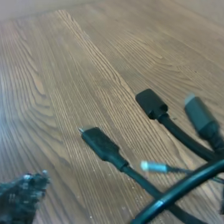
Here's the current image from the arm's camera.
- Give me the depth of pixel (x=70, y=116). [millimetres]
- 382 mm
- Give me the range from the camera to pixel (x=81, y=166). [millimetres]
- 308 mm
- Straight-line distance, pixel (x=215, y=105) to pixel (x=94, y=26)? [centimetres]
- 45.3 cm
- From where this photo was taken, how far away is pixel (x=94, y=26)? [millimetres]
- 639 mm
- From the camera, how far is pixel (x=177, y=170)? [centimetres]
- 28.4 cm
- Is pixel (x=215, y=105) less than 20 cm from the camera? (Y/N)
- N
